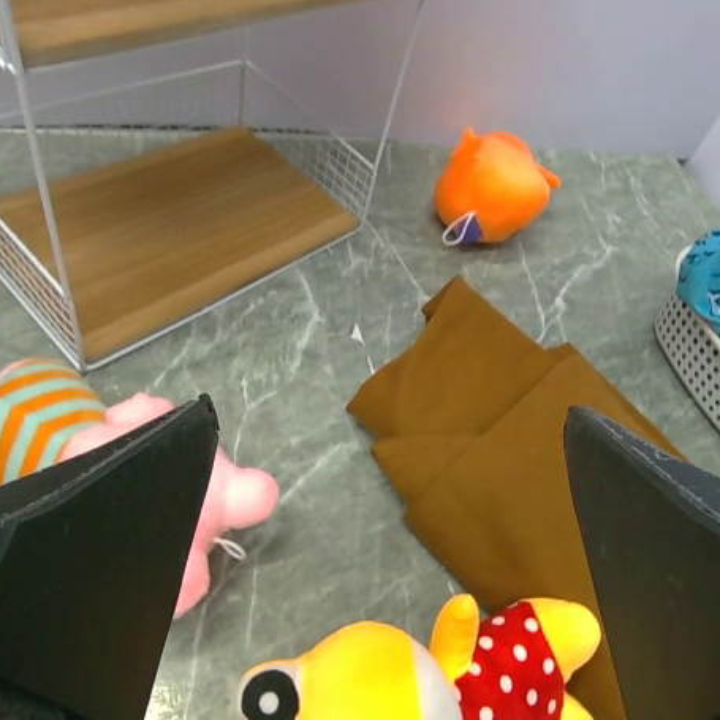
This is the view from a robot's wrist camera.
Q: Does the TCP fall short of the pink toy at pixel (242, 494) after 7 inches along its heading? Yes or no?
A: no
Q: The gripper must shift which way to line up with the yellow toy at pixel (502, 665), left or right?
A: With the gripper as reference, the yellow toy at pixel (502, 665) sits to the right.
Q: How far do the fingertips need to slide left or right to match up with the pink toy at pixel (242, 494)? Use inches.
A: I need to move sideways to line up with the pink toy at pixel (242, 494), and the move is 3.8 inches left.
